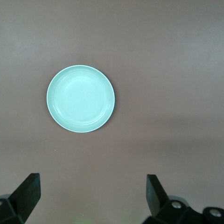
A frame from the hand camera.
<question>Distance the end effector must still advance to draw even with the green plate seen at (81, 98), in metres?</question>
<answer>About 0.394 metres along the axis.</answer>
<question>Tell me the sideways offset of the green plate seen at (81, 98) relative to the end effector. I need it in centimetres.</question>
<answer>From here, 6.3 centimetres to the left.</answer>
